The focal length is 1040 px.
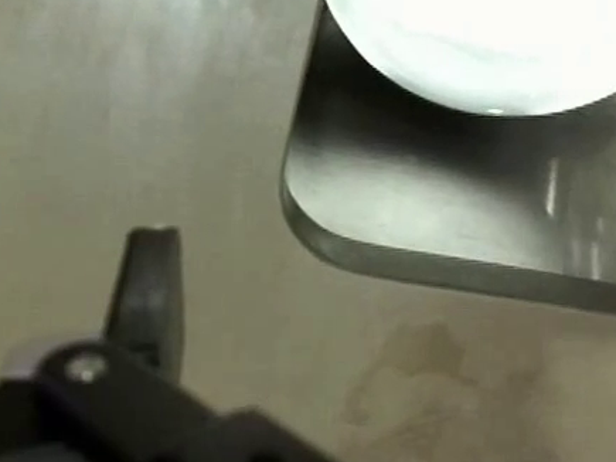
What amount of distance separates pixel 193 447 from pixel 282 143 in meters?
0.221

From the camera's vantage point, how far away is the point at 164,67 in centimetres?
29.7

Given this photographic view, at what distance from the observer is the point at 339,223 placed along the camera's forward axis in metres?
0.357

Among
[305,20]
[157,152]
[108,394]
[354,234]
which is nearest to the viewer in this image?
[108,394]

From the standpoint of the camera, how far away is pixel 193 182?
1.042ft

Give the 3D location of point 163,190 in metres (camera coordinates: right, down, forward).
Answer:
(-0.045, -0.013, 0.319)

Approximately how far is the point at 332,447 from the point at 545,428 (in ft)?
0.250

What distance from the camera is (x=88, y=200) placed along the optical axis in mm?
320

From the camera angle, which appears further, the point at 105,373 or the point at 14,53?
the point at 14,53

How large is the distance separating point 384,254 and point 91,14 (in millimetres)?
129

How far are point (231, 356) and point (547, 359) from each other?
0.353ft

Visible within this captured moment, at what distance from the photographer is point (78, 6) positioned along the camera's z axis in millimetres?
286

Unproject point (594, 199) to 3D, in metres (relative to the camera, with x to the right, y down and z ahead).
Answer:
(0.125, -0.014, 0.460)

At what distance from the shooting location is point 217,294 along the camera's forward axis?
340 millimetres

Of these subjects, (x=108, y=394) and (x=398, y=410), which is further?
(x=398, y=410)

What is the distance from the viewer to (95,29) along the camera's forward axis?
28.9 centimetres

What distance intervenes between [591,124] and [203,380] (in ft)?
0.707

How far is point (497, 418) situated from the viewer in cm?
37.4

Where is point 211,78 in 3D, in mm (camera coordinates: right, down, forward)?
(-28, -44, 299)

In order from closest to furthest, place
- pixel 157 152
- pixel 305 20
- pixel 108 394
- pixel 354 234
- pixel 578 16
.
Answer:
1. pixel 108 394
2. pixel 305 20
3. pixel 157 152
4. pixel 354 234
5. pixel 578 16

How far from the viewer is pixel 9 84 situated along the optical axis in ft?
0.976

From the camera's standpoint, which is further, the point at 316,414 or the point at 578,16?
the point at 578,16

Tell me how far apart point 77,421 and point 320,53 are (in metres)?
0.344
